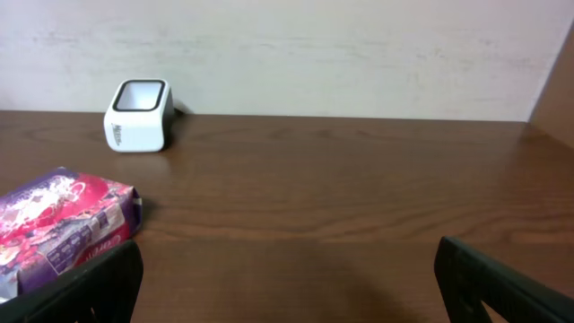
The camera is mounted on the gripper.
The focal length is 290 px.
Q: How far does the camera sit from point 425,220?
A: 36 cm
Q: Please tell me the depth of point 455,283 as seen from the camera.
A: 9 cm
Q: i need the depth for point 448,222
A: 35 cm
Q: How far would I have to move to get from point 494,161 to point 448,222 in a straight line?
A: 22 cm
